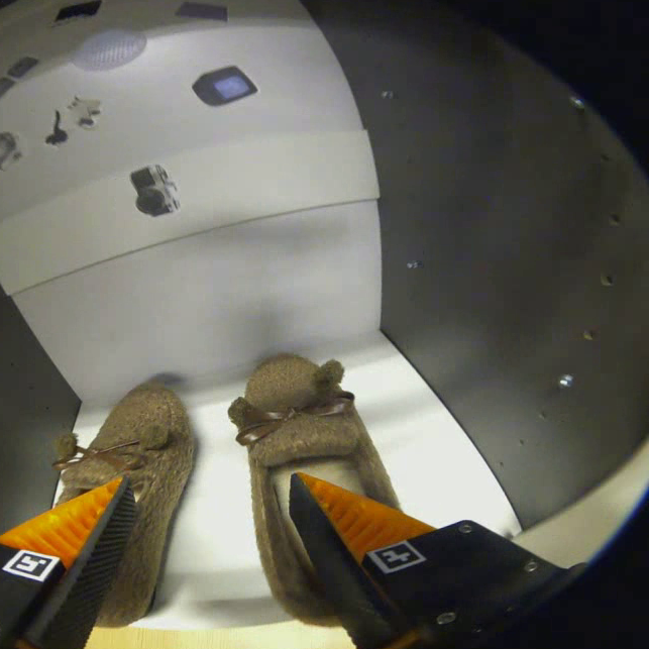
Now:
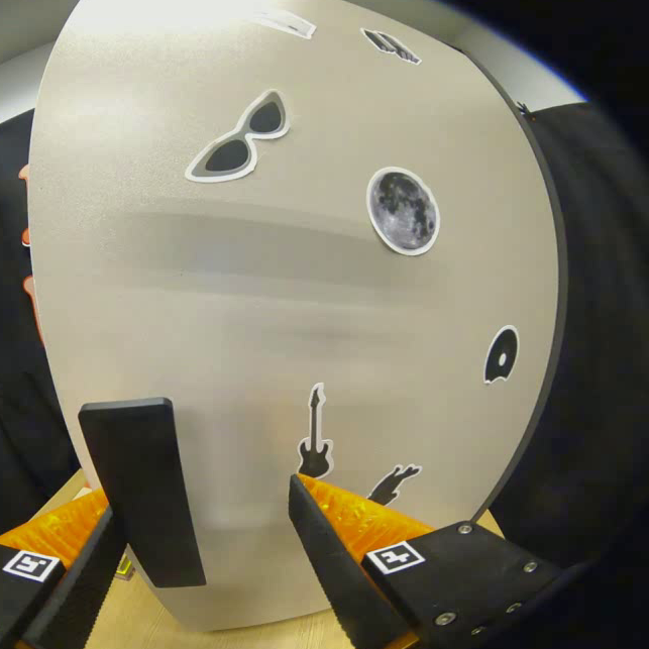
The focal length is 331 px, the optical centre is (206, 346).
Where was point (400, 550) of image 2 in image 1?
on the gripper
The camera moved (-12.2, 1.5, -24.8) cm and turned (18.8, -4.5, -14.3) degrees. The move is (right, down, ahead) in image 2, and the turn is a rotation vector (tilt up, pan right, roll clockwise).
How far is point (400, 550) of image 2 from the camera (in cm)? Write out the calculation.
In image 1: it moves with the camera, so can't triangulate
Estimated depth ≈ 6.6 cm
